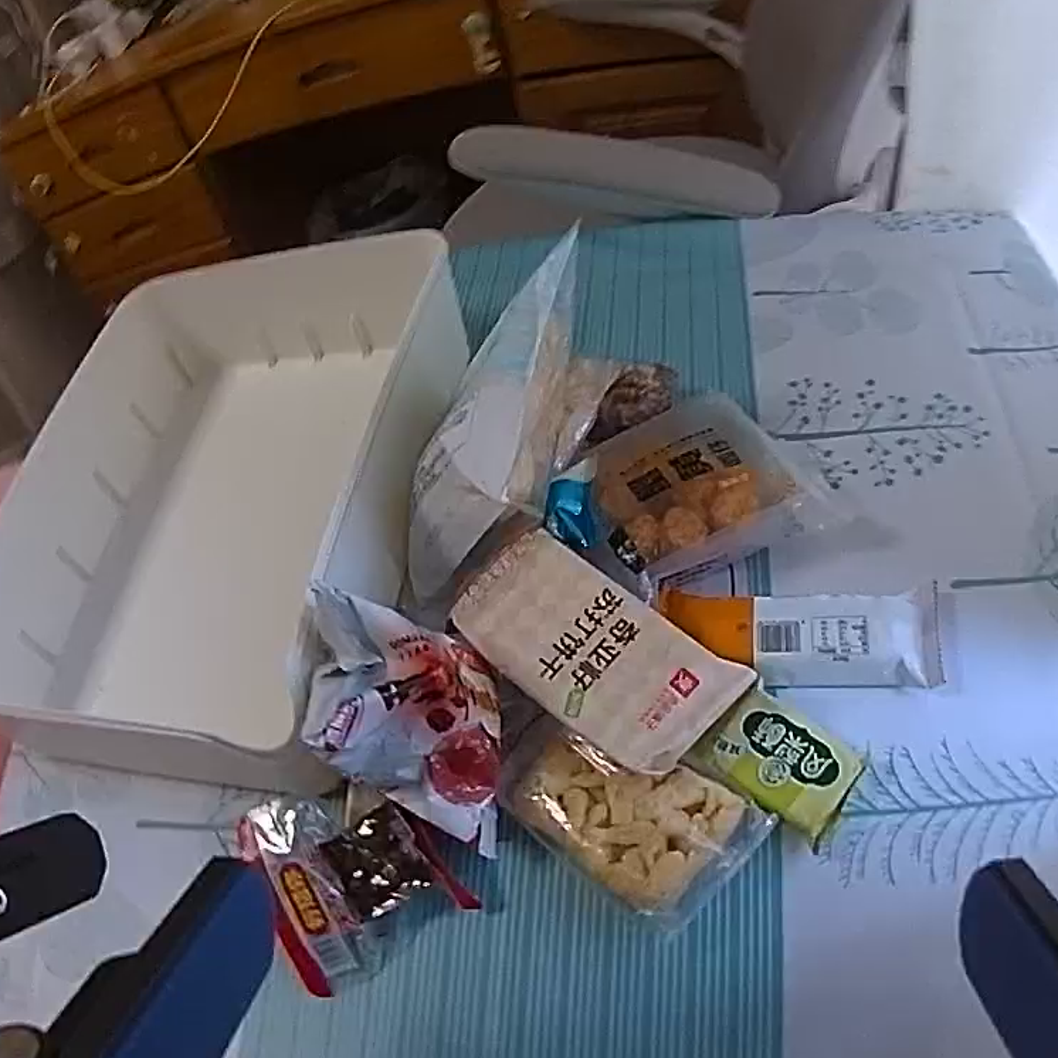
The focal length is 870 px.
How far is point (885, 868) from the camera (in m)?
0.325
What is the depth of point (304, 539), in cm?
45.6
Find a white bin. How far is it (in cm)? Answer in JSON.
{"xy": [231, 451], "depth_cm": 50.7}
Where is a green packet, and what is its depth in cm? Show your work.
Pixel: (767, 752)
Opposite edges: (752, 800), (805, 719)
Span in the image = √((805 - 752)² + (800 - 719)²) = 97 px
Actual span ≈ 3.9 cm
Depth = focal length · actual span / span in the image = 870 · 3.9 / 97 = 35.0 cm
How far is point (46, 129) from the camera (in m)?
0.932
